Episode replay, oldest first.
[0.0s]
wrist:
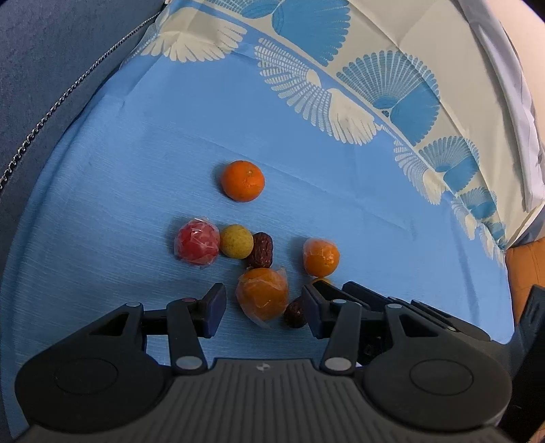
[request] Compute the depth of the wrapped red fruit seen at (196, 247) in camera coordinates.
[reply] Looks like 16.7 centimeters.
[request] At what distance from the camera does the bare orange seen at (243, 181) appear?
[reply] The depth is 20.8 centimeters.
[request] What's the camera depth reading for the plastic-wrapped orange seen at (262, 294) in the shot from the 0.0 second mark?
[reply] Somewhere near 16.9 centimeters.
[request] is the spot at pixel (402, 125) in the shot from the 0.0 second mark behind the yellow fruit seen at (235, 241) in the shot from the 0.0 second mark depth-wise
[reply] yes
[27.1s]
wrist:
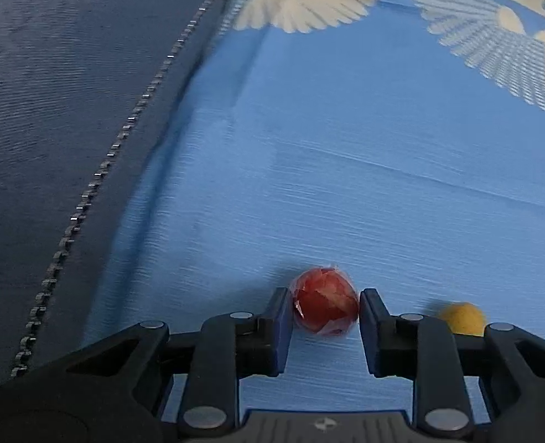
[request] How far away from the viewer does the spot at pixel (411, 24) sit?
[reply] 33.4 centimeters or so.
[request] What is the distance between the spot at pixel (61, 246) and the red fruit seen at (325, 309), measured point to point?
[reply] Best guess: 10.8 centimeters.
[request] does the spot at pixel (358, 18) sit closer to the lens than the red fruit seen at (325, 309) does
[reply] no
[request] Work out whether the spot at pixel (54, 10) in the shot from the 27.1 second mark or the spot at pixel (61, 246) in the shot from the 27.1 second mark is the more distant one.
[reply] The spot at pixel (61, 246) in the shot from the 27.1 second mark is deeper.
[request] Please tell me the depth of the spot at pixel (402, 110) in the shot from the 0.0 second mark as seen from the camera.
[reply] Maybe 44.2 centimeters.
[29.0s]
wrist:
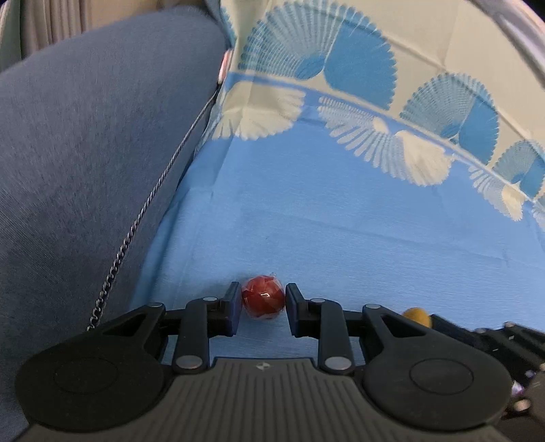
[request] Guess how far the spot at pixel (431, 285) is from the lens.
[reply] 23.0 centimeters, roughly.
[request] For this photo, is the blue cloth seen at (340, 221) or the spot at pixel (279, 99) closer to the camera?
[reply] That's the blue cloth seen at (340, 221).
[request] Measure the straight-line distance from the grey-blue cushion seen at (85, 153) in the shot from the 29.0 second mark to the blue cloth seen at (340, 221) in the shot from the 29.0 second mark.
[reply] Best guess: 24.0 centimeters.
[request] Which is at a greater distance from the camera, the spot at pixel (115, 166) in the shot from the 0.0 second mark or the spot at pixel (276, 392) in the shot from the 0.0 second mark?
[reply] The farther one is the spot at pixel (115, 166) in the shot from the 0.0 second mark.
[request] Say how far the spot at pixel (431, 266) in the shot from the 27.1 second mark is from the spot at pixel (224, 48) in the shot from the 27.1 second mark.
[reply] About 21.4 centimeters, straight-line.
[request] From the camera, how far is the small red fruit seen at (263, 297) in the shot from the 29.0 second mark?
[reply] Its depth is about 14.3 centimeters.
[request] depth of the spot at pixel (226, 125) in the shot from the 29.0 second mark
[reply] 34.3 centimeters from the camera.
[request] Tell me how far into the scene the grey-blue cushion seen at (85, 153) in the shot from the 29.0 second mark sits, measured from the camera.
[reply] I'd say 10.9 centimeters.
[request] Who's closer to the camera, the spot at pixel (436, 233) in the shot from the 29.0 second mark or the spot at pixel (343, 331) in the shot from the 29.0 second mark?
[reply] The spot at pixel (343, 331) in the shot from the 29.0 second mark, by the look of it.
